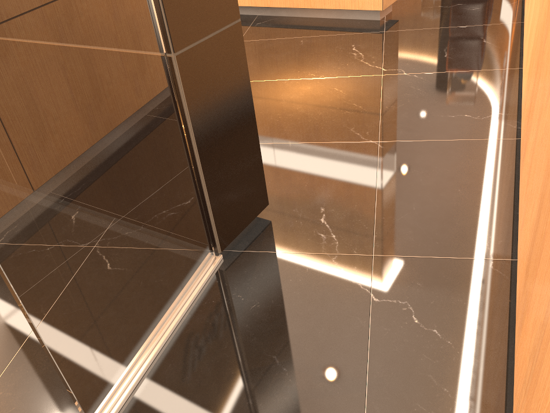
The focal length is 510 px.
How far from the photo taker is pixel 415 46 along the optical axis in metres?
4.17

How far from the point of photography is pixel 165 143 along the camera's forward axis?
5.91 ft

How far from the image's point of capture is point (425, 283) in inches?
79.6

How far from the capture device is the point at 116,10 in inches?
58.8

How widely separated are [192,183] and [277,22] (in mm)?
3687

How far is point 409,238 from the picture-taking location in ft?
7.39

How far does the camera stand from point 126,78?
157 cm

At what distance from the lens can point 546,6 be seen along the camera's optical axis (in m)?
2.12

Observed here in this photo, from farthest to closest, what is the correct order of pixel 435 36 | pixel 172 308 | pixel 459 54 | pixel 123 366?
1. pixel 435 36
2. pixel 459 54
3. pixel 172 308
4. pixel 123 366

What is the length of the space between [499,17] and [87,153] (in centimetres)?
419

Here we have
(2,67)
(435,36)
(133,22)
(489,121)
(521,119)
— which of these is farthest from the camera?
(435,36)

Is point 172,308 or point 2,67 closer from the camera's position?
point 2,67

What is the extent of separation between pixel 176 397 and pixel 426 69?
2.98m

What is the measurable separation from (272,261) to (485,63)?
2463 millimetres

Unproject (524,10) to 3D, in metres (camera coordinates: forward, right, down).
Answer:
(4.22, 2.02, -1.59)

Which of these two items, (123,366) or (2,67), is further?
(123,366)

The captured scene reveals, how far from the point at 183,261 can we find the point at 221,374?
47cm

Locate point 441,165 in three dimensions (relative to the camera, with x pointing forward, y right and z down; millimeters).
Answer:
(2700, 866, -215)

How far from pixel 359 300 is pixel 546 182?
2.77 feet

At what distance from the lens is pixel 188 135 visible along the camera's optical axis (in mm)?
1914

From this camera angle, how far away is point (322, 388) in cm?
169

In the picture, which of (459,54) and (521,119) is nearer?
(521,119)

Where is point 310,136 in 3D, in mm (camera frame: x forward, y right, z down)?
(3138, 217, -427)
